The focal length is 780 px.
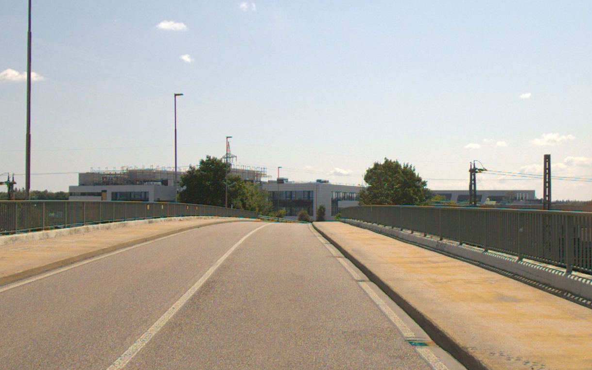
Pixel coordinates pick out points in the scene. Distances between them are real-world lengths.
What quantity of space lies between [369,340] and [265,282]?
565 cm

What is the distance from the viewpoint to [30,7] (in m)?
24.3

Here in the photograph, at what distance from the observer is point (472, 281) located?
1306 centimetres

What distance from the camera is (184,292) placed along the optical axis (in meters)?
12.4

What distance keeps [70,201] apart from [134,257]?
9418 millimetres

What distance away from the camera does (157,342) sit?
820 centimetres

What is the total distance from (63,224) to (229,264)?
1131 cm

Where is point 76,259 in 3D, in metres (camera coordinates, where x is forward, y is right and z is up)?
(18.08, -5.01, -1.62)

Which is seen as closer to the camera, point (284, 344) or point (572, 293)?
point (284, 344)

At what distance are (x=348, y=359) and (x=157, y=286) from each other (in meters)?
6.55

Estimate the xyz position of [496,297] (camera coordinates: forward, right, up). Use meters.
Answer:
(10.93, 2.82, -1.51)

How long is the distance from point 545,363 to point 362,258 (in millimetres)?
11844

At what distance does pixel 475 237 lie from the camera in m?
18.1

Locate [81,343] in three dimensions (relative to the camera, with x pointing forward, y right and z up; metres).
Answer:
(8.18, -2.22, -1.56)

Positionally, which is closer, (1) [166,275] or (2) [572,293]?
(2) [572,293]

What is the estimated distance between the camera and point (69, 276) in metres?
14.9

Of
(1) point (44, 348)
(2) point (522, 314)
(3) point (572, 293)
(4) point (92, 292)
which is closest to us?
(1) point (44, 348)

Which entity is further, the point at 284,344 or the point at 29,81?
the point at 29,81

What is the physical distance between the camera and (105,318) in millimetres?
9689

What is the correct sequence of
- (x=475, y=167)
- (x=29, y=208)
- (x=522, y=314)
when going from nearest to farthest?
(x=522, y=314)
(x=29, y=208)
(x=475, y=167)

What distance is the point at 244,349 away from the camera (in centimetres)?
796

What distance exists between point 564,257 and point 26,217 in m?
16.1

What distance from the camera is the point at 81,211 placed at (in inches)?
1155
